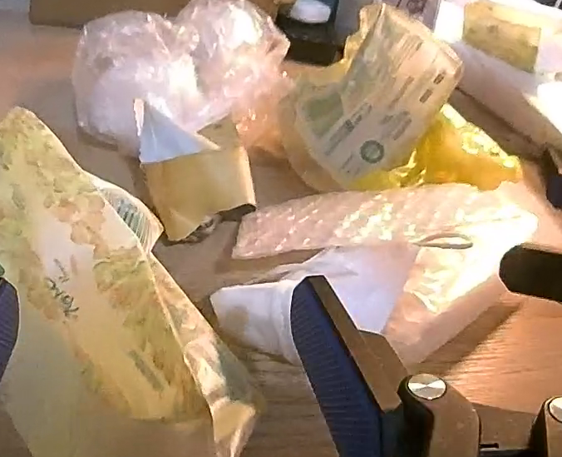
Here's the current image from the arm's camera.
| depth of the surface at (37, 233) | 14cm |
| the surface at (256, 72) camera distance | 33cm |
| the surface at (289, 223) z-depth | 22cm |
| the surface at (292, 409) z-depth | 19cm |
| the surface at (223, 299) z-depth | 19cm |
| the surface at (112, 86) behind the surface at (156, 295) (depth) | 14cm |
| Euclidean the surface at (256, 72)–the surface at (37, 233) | 23cm |
